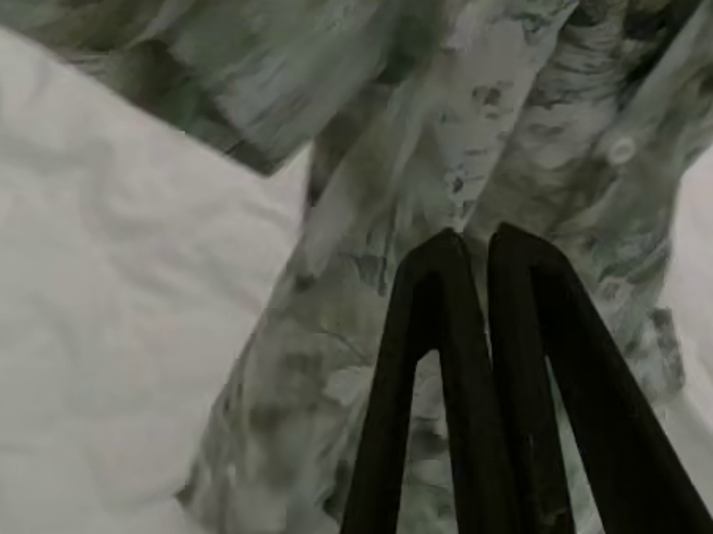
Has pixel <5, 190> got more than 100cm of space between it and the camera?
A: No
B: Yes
A: No
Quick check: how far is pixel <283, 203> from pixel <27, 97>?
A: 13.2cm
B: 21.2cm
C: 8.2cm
B: 21.2cm
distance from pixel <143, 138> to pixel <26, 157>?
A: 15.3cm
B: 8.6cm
B: 8.6cm
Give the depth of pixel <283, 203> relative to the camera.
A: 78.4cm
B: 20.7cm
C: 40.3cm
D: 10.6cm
A: 78.4cm
